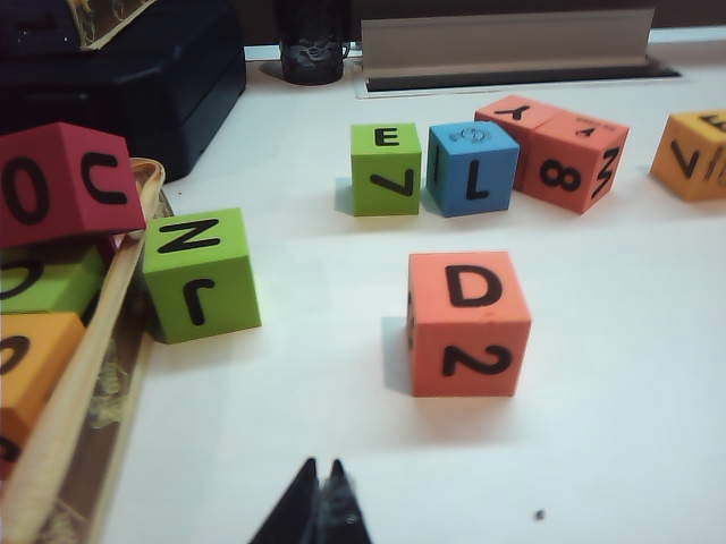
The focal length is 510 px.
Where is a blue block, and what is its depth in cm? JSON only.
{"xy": [472, 153], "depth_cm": 35.1}
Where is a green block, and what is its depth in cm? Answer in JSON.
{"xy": [383, 150], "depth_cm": 35.6}
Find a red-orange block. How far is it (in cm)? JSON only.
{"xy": [467, 329], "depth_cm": 22.3}
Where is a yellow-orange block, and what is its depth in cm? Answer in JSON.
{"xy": [689, 163], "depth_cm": 38.2}
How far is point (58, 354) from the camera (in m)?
0.211
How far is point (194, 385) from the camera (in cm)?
26.0
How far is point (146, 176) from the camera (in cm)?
34.4
